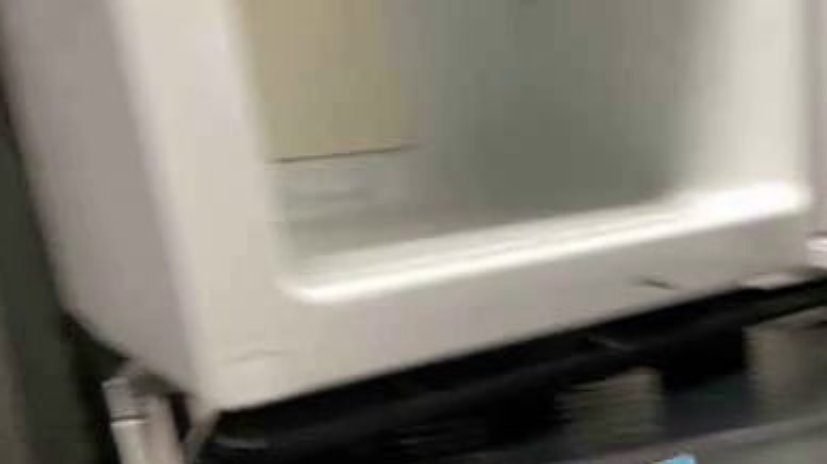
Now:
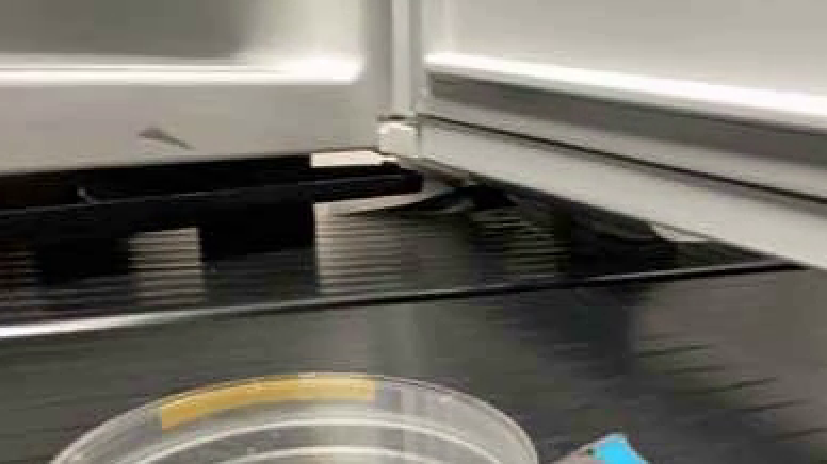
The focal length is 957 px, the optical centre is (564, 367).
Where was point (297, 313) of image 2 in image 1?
[808, 433]
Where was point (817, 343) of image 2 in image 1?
out of view
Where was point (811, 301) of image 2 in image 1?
out of view
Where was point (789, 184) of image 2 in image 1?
out of view
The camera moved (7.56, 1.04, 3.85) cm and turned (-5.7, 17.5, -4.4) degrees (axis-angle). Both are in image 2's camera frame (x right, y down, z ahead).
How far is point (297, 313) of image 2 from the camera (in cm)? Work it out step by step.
Match in image 1: (808, 433)
Lens distortion: small
With the camera's turn undone = (808, 433) rotated by (5.7, -17.5, 4.4) degrees = (508, 343)
Parallax in x = 508 − 297 = 211 px
Pixels from centre = 508 − 564 = -56 px
Depth = (focal length × move right − pixels from centre × move ahead) / parallax = (957 × 7.56 − (-56) × 3.85) / 211 = (7234.92 − (-215.6)) / 211 = 7450.52 / 211 = 35.3 cm
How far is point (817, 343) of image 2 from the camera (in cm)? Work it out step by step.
Match in image 1: out of view, so can't triangulate
Depth by eye ≈ 34.4 cm
